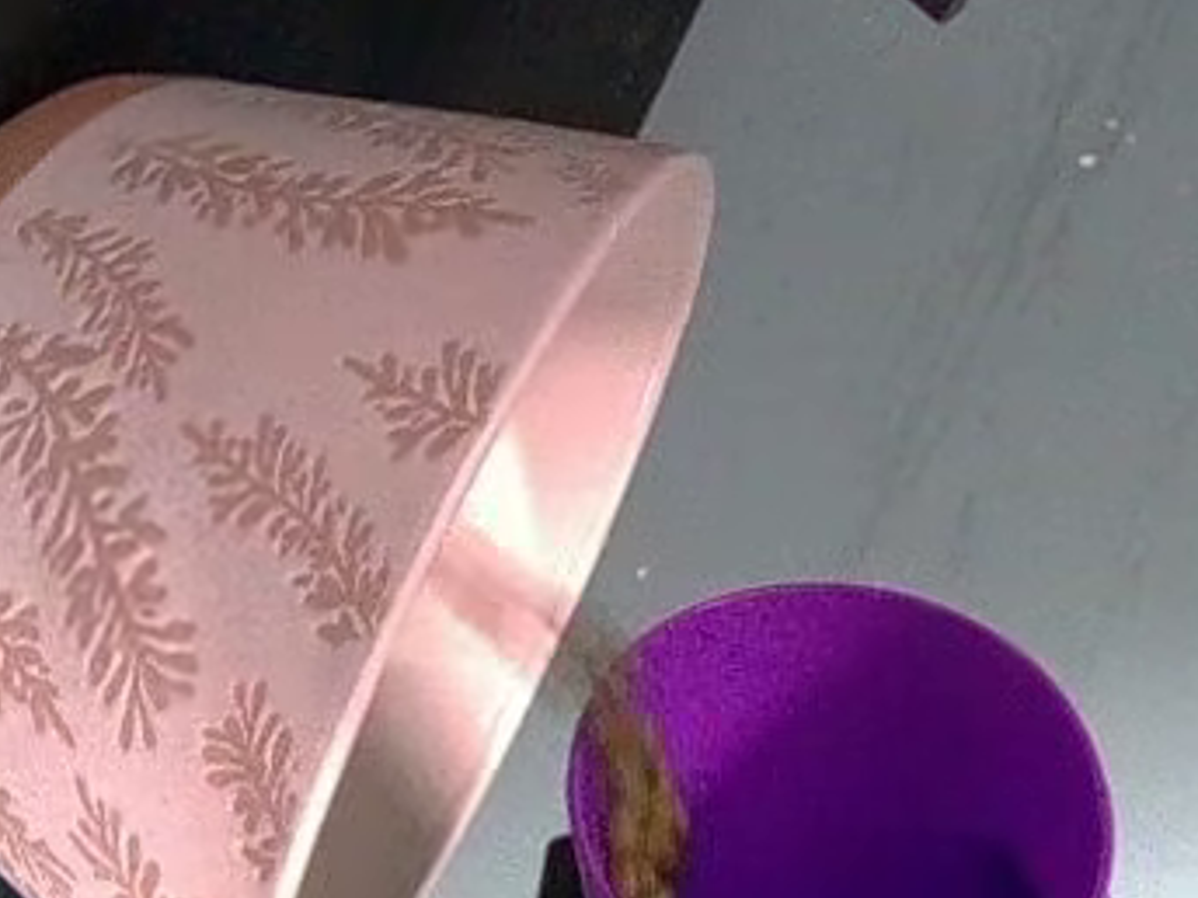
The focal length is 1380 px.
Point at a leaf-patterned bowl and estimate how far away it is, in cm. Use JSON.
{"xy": [214, 433], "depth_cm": 13.7}
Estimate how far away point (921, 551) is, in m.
0.77
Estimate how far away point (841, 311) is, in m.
0.80
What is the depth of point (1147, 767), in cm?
74.8
